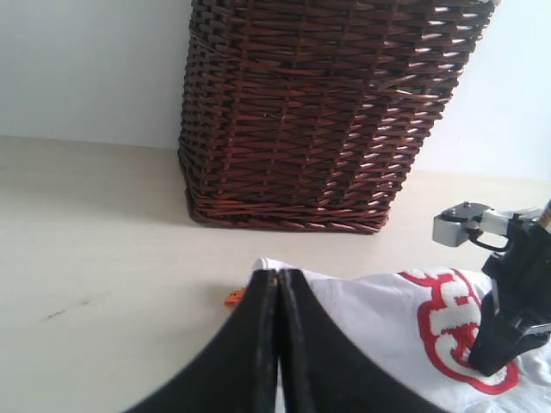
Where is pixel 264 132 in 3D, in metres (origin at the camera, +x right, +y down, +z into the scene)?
(-0.010, -0.060, 0.466)

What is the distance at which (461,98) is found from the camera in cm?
78.6

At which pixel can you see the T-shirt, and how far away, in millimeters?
(369, 301), 401 millimeters

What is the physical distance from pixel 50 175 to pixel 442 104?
491 mm

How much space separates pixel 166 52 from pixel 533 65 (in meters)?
0.658

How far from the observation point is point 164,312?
0.376 meters

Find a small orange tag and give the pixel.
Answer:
[232,298]

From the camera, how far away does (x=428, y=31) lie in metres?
0.445

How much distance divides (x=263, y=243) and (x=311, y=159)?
115mm

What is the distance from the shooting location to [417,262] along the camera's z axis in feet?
1.791

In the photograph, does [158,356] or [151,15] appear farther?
[151,15]

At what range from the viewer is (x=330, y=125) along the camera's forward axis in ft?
1.564

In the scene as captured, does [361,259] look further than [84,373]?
Yes

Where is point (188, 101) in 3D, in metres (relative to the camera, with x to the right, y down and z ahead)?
(-0.117, -0.119, 0.584)

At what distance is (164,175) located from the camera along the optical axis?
0.602m

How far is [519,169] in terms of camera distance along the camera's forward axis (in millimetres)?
929

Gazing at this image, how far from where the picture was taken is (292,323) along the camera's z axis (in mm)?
87

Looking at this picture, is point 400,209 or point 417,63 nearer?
point 417,63

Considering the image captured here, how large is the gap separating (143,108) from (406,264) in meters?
0.435
